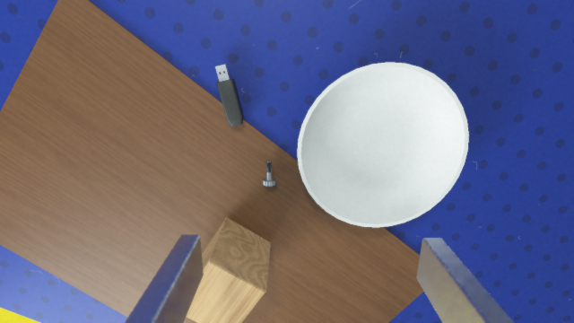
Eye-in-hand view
Q1. Figure out whether the point at (544, 309) or the plug @ (229, 97) is nearer the camera.
A1. the plug @ (229, 97)

Q2. Figure out whether the block @ (230, 275) or the bowl @ (383, 144) is nearer the camera.
A2. the block

Q3. Figure out whether the point at (66, 274) or the point at (84, 74) is nearer the camera.
A3. the point at (84, 74)

Q4. I'd like the distance from the camera to the bolt @ (269, 178).
A4. about 26.8cm

Q5. Camera-to-point at (102, 268) range?
A5. about 30.6cm

